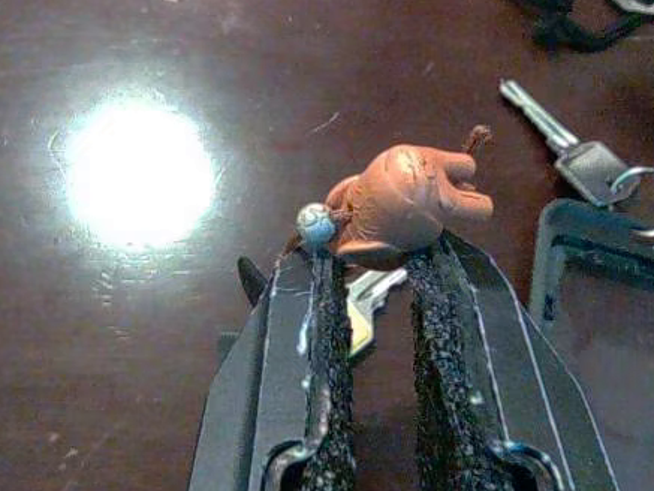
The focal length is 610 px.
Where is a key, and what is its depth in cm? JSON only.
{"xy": [590, 166], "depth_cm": 16.8}
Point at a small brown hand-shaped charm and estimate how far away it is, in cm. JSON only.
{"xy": [413, 190], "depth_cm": 8.7}
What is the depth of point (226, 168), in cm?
16.2
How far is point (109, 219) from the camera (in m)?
0.153
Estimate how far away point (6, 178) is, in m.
0.154
